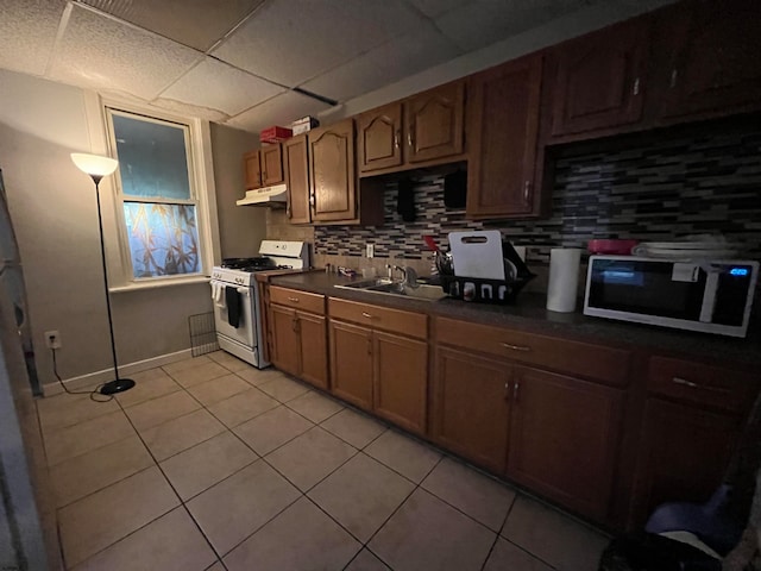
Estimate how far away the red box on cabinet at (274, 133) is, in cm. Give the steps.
Endpoints: (259, 137), (292, 131)
Real span ≈ 32.0 cm
Apparent span = sqrt((292 - 259)^2 + (137 - 131)^2) = 34 px
Focal length ≈ 310 px
Depth = focal length * real span / apparent span = 310 * 32.0 / 34 = 291.8 cm
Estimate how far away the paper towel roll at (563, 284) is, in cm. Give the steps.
Endpoints: (566, 247), (560, 313)
Real span ≈ 30.1 cm
Apparent span = sqrt((566 - 560)^2 + (313 - 247)^2) = 66 px
Depth = focal length * real span / apparent span = 310 * 30.1 / 66 = 141.4 cm
